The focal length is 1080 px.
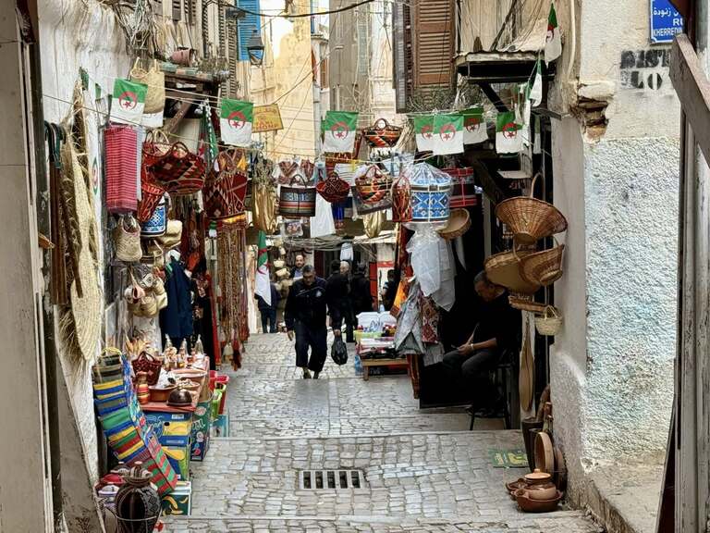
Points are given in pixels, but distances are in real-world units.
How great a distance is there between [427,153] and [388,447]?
399 centimetres

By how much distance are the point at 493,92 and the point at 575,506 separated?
3.95m

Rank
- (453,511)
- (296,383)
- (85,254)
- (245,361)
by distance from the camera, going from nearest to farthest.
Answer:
1. (85,254)
2. (453,511)
3. (296,383)
4. (245,361)

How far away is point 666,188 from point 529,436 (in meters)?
2.67

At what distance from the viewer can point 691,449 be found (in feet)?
13.1

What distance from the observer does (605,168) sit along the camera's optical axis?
7.67 m

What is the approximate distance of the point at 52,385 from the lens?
5.11 m

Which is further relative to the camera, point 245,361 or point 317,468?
point 245,361

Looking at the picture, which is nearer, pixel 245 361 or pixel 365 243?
pixel 245 361

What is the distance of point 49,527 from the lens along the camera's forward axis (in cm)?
501

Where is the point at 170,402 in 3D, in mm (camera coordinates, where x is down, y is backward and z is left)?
(1122, -8922, 1518)

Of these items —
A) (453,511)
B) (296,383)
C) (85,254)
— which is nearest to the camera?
(85,254)

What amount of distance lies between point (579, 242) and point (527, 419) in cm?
237

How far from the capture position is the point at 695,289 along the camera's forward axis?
4000 mm

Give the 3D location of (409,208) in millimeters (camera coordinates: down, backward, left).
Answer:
(-596, -11188, -558)

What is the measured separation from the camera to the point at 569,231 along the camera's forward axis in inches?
330

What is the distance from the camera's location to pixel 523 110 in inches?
372

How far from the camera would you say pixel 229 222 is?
15469mm

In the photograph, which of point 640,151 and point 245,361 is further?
point 245,361

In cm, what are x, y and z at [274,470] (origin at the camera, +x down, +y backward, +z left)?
(191, -1013, 76)

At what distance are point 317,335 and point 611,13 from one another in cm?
938

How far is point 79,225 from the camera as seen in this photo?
713 centimetres

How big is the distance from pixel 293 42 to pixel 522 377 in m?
26.8
